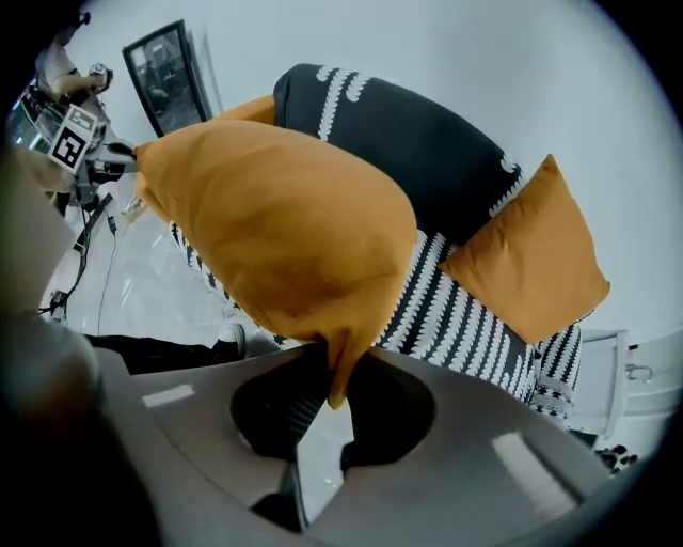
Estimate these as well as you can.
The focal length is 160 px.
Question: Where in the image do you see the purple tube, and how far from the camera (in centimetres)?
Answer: I don't see a purple tube.

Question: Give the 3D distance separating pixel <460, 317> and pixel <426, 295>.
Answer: As the crow flies, pixel <460, 317> to pixel <426, 295> is 11.9 cm.

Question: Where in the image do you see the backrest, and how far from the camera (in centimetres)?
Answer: <416, 139>, 34.1 cm

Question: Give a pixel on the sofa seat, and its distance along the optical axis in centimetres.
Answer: <438, 288>, 39.6 cm

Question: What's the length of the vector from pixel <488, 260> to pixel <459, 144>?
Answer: From pixel <488, 260> to pixel <459, 144> it is 29.8 cm.

